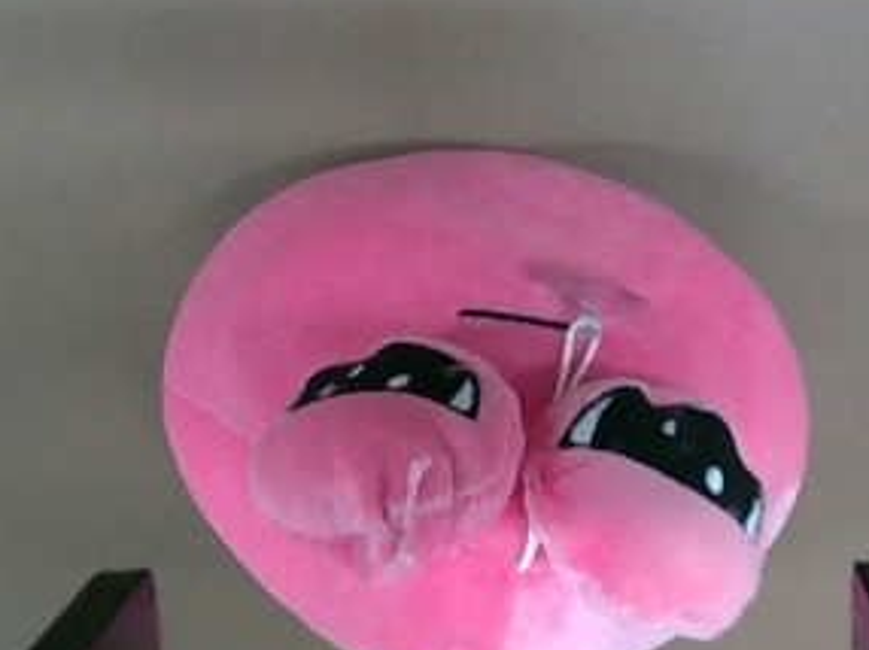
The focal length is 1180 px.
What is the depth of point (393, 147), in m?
0.40
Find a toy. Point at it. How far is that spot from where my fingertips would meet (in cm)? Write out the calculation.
Where the fingertips would meet: pixel (506, 587), depth ~ 16.4 cm
Toy: pixel (487, 411), depth ~ 24.4 cm
Forward = object depth - fingertip depth = 24.4 - 16.4 = 8.0 cm
Right of the fingertips ~ -0.9 cm
Down from the fingertips ~ -0.8 cm
Distance = sqrt(forward**2 + right**2 + down**2) = sqrt(8.0**2 + (-0.9)**2 + (-0.8)**2) = 8.1 cm
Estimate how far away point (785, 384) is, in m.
0.34
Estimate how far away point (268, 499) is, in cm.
24.0
